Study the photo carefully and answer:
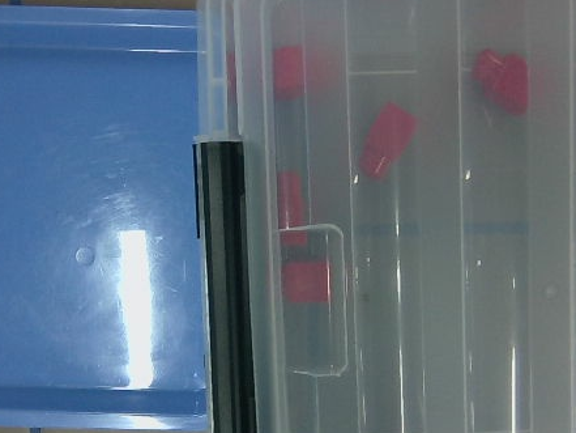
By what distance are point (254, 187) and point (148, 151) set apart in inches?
7.85

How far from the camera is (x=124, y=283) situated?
492 mm

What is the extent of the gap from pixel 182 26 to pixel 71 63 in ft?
0.324

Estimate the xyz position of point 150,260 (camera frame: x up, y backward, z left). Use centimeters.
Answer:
(-3.7, -49.2, 11.3)

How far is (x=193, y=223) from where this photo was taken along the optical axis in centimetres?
49.2

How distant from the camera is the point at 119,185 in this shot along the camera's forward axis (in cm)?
48.9

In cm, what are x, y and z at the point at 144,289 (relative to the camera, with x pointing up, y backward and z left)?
(-6.0, -49.3, 11.8)

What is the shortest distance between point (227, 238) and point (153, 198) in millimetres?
195

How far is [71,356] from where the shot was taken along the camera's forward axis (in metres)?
0.492

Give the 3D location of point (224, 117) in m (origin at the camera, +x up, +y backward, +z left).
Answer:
(0.052, -0.319, 0.034)

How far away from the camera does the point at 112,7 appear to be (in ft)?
1.594

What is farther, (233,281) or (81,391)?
(81,391)

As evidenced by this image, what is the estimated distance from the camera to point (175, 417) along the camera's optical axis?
476 millimetres

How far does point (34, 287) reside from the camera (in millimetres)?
489

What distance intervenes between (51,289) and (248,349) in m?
0.246

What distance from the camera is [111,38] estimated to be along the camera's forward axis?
472 mm

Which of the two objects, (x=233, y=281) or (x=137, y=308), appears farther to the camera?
(x=137, y=308)

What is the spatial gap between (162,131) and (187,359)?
0.188 m

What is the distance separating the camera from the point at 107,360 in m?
0.494

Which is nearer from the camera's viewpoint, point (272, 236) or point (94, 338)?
point (272, 236)

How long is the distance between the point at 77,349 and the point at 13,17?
0.875 ft
